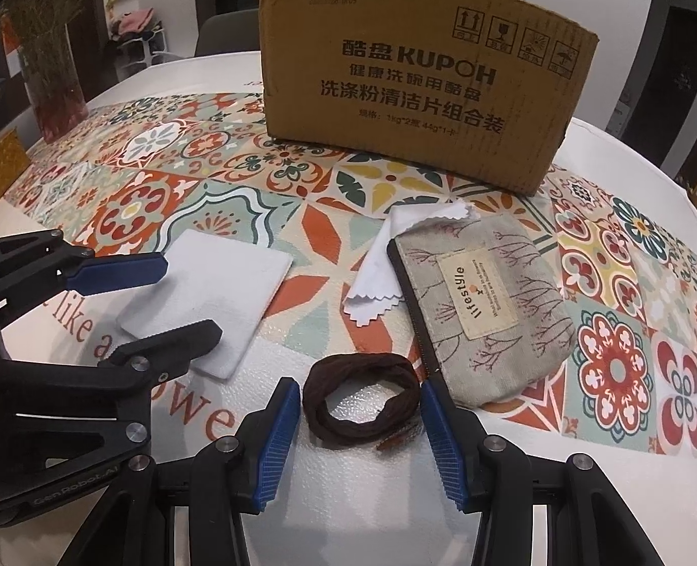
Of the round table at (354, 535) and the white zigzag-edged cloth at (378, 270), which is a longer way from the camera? white zigzag-edged cloth
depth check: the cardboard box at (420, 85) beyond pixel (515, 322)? yes
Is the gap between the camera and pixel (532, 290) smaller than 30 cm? yes
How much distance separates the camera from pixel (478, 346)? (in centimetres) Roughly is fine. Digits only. 13
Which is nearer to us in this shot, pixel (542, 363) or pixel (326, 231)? pixel (542, 363)
